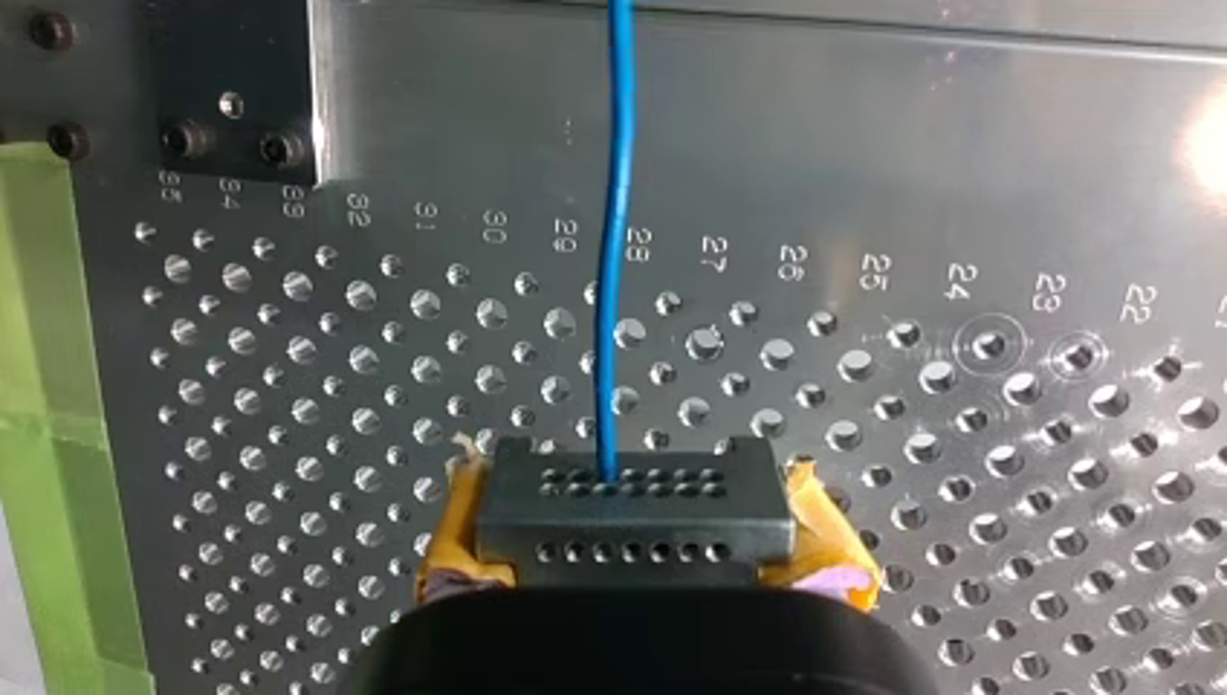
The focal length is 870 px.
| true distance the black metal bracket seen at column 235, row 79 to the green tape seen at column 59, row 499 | 17 cm |
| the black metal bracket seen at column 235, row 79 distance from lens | 23 cm |
